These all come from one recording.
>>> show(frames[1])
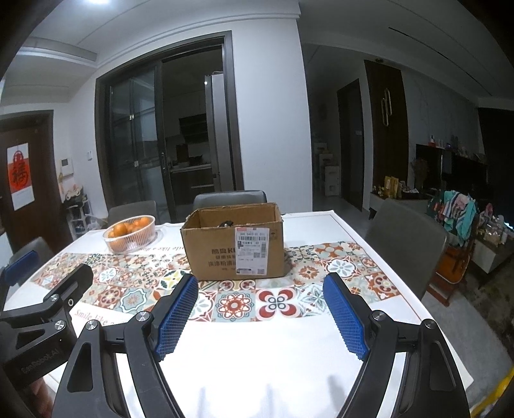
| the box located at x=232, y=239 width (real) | 23.0cm |
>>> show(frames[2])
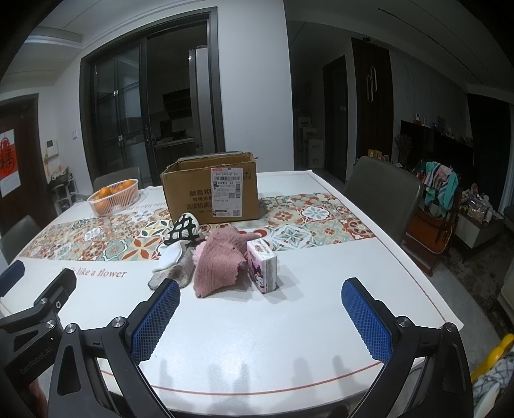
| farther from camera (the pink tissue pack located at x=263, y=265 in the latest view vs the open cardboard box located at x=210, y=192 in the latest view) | the open cardboard box |
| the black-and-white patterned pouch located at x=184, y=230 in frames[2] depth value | 39.7cm |
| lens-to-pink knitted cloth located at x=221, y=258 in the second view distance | 28.5cm |
